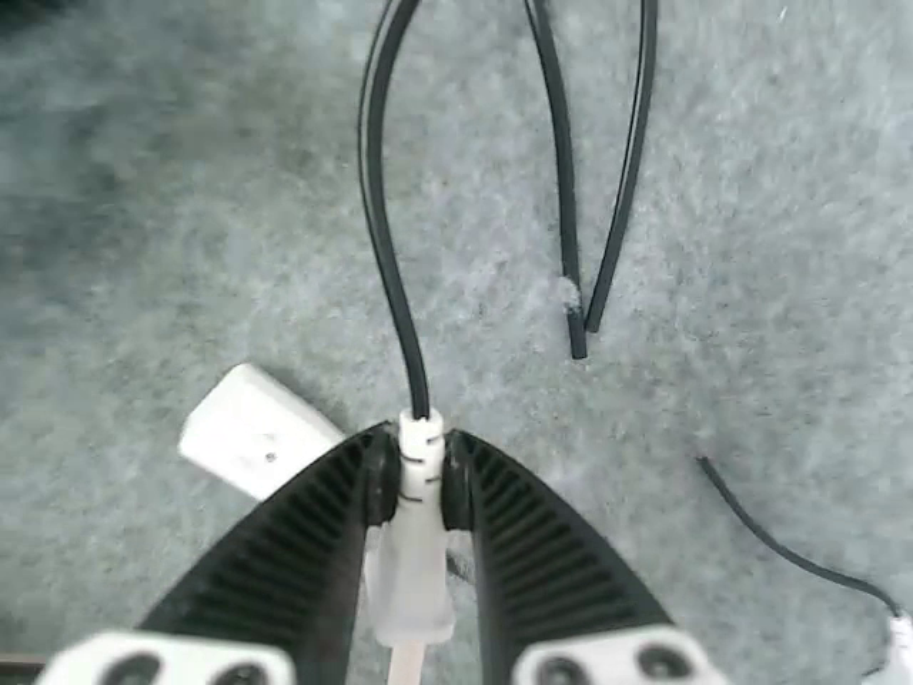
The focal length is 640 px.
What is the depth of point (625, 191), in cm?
21.5
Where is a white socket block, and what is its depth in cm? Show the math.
Location: (253, 430)
Opposite edges: (225, 481), (291, 392)
Span in the image = sqrt((291 - 225)^2 + (481 - 392)^2) = 111 px
Physical span: about 3.6 cm
Depth = focal length * physical span / span in the image = 640 * 3.6 / 111 = 20.8 cm
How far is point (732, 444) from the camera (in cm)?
25.3
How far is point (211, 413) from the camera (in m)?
0.209
